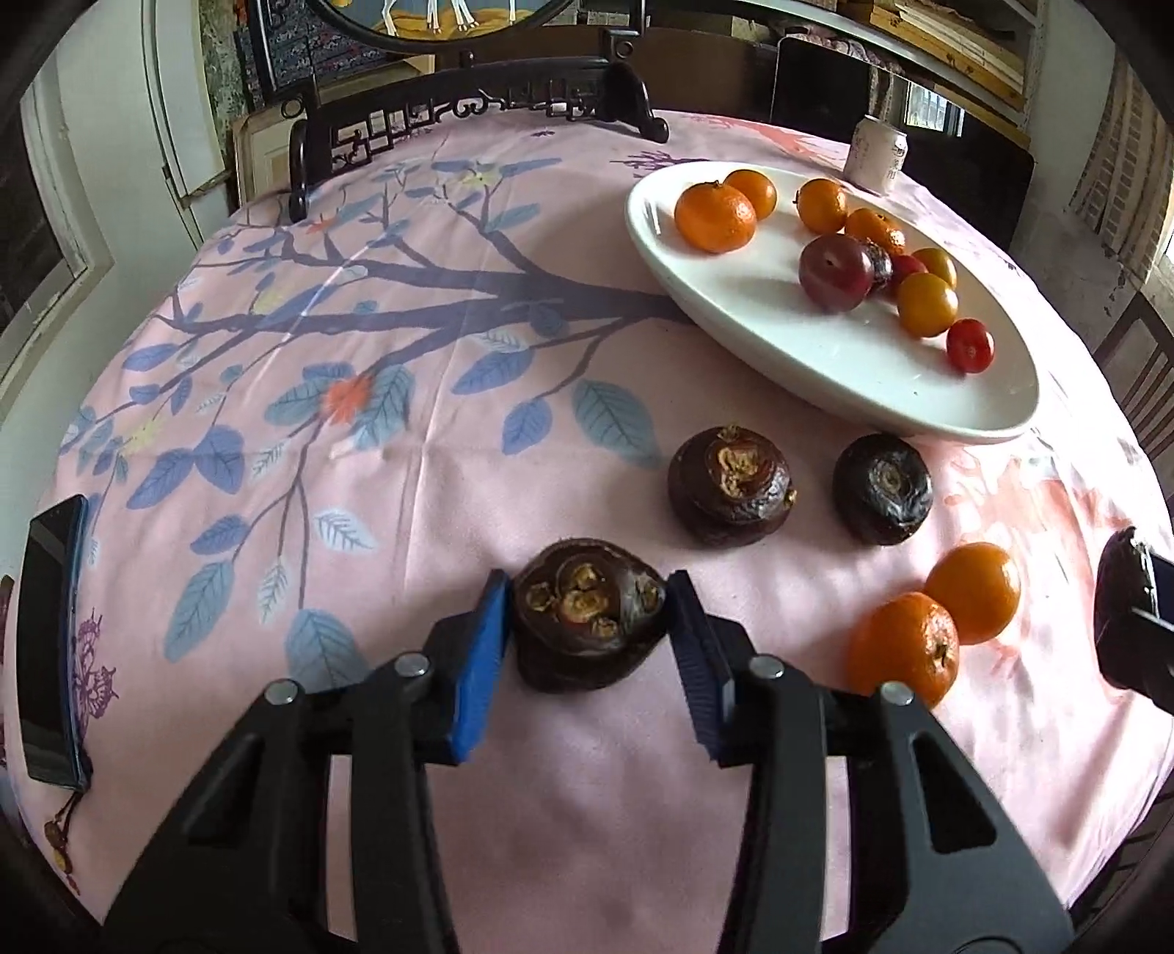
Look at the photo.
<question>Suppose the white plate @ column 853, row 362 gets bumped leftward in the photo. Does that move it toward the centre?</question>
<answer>yes</answer>
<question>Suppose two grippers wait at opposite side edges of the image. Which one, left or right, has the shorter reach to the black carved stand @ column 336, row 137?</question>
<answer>left</answer>
